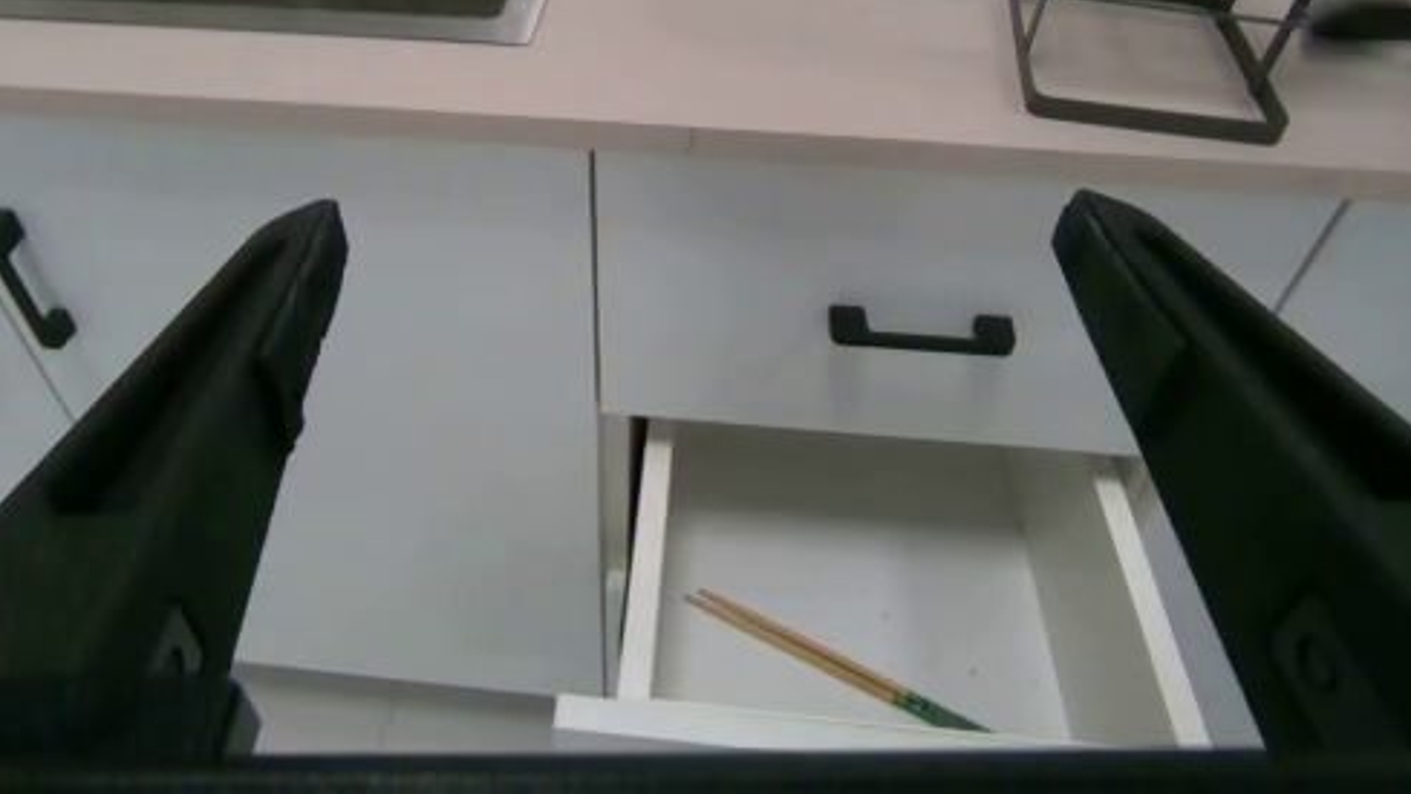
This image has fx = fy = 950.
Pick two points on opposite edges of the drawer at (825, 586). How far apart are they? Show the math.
Actual span ≈ 32.1 cm
Endpoints: (631, 584), (1156, 591)
Span in the image = √((1156 − 631)² + (591 − 584)²) = 525 px
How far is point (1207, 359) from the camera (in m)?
0.10
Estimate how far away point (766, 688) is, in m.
0.66
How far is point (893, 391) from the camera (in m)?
0.58
